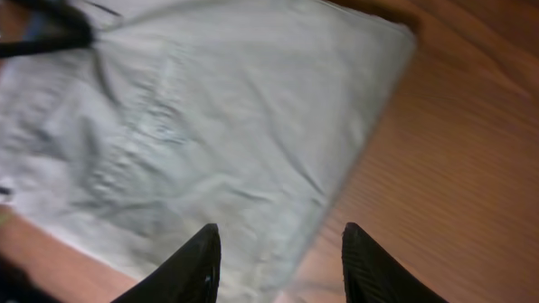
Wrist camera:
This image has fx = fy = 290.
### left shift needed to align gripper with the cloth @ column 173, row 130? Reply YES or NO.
YES

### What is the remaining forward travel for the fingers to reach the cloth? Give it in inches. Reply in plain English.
Something like 6.3 in.

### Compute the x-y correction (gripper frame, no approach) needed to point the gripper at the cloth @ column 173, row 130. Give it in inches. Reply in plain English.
Move 3.7 in to the left and 1.1 in down.

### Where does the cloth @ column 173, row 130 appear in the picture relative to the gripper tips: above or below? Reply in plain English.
The cloth @ column 173, row 130 appears above the gripper tips in the picture.

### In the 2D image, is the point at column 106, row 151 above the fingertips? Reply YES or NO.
YES.

